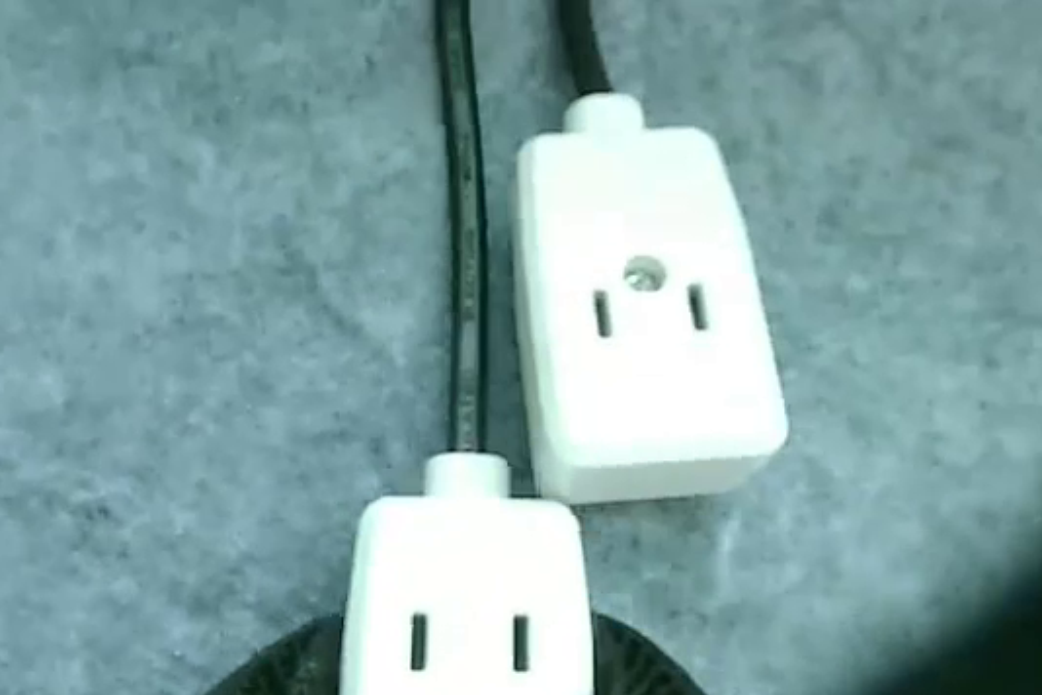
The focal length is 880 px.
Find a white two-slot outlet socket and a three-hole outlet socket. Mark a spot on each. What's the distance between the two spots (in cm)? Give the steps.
White two-slot outlet socket: at (461, 584), depth ≈ 9.8 cm
Three-hole outlet socket: at (648, 344), depth ≈ 10.0 cm
Gap across the image ≈ 3.4 cm
Depth gap = 10.0 - 9.8 = 0.2 cm
Distance = sqrt(gap across the image^2 + depth gap^2) = sqrt(3.4^2 + 0.2^2) = 3.4 cm
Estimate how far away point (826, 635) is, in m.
0.121
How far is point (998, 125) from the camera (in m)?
0.131
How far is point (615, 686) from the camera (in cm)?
10.0
